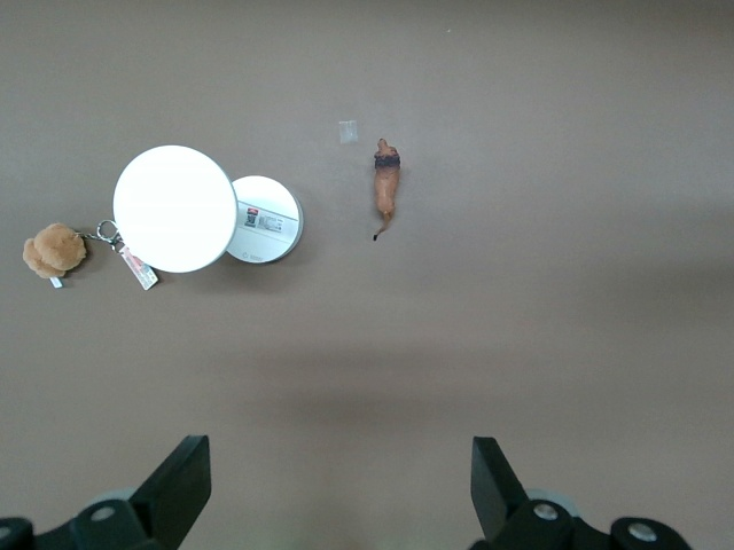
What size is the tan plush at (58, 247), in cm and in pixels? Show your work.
True size ≈ 7.3 cm
Opposite edges: (31, 268), (76, 234)
Size in the image = √((76 − 31)² + (268 − 234)²) = 56 px
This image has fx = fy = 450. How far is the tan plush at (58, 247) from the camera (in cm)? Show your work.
Distance = focal length × true size / size in the image = 450 × 7.3 / 56 = 58.7 cm
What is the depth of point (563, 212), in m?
0.63
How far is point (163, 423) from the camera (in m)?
0.66
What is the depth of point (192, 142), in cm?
62.0
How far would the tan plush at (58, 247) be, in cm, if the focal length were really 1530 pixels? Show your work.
Distance = focal length × true size / size in the image = 1530 × 7.3 / 56 = 199.4 cm
